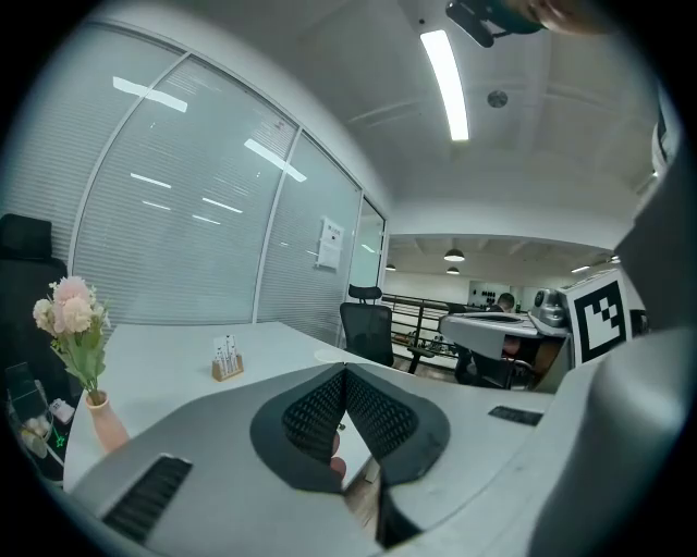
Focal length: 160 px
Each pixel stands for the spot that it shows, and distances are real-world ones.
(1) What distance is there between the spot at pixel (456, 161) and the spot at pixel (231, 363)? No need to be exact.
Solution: 3.8 m.
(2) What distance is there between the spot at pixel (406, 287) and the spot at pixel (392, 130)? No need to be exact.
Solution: 4.2 m.
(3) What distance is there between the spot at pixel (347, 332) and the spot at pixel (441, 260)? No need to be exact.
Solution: 4.5 m.
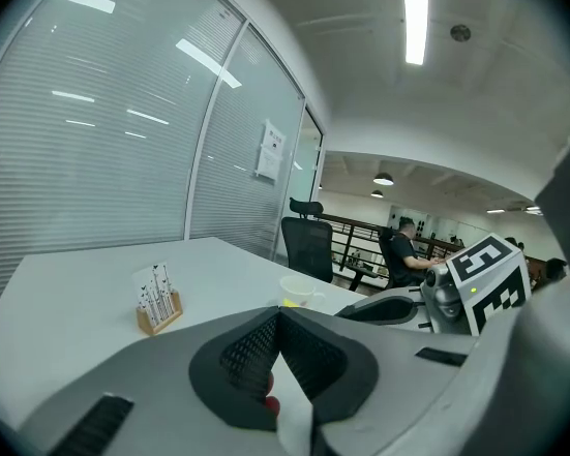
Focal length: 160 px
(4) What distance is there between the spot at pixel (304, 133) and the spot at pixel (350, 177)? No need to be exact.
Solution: 3.4 m.
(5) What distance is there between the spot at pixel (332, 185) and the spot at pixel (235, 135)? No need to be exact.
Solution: 4.5 m.
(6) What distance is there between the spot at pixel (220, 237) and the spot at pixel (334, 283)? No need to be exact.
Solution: 2.0 m.
